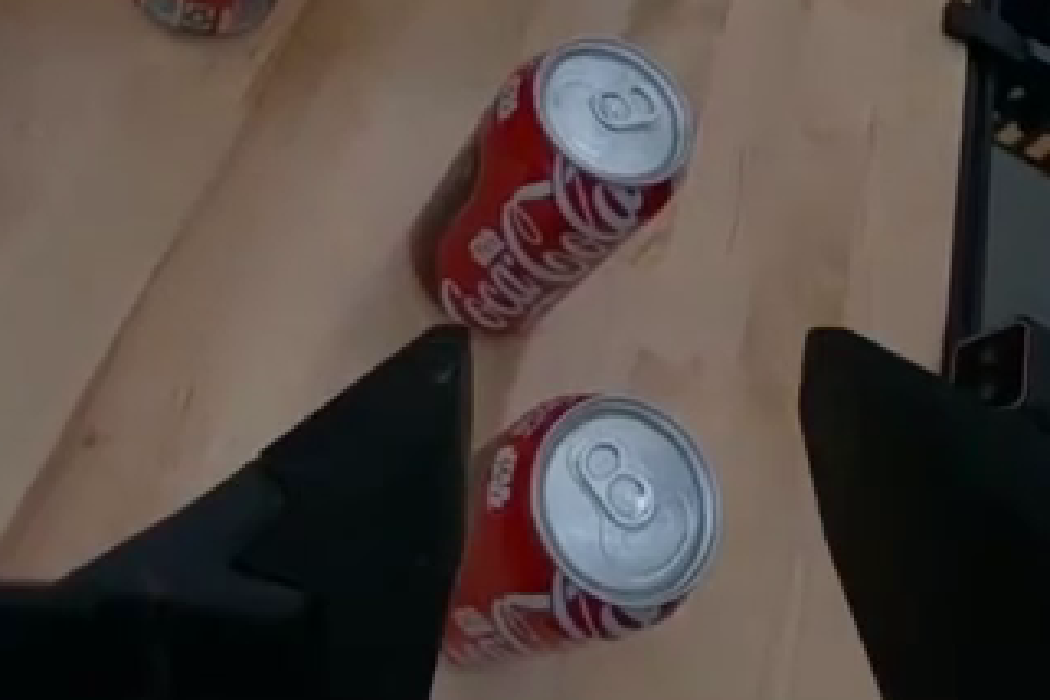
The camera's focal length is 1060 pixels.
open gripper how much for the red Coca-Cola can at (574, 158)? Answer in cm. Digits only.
6.0
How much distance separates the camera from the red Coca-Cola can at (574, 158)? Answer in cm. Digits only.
31.9
